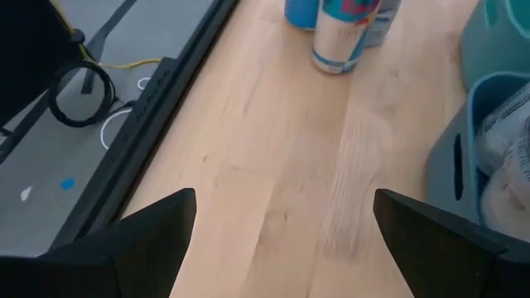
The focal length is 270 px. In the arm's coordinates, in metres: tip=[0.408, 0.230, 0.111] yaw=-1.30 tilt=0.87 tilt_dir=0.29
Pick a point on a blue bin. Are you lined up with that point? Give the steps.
Blue bin: at (495, 34)
Going straight down, the gripper lands at: (285, 249)
Error right in the image ≈ 0.183 m
Error up in the image ≈ 0.162 m
Image right, in the arm's axes = (cos(yaw), sin(yaw)) = (cos(-1.30), sin(-1.30)) = (0.267, -0.964)
Image up, in the arm's axes = (-sin(yaw), cos(yaw)) = (0.964, 0.267)
Move = error right · image right + error up · image up = 0.183 · (0.267, -0.964) + 0.162 · (0.964, 0.267) = (0.205, -0.133) m
Target = tip + move = (0.408, 0.230) + (0.205, -0.133) = (0.613, 0.097) m
Length of the move = √(0.205² + (-0.133)²) = 0.244 m
Lined up (within 0.02 m)? 0.244 ≥ 0.02, so no
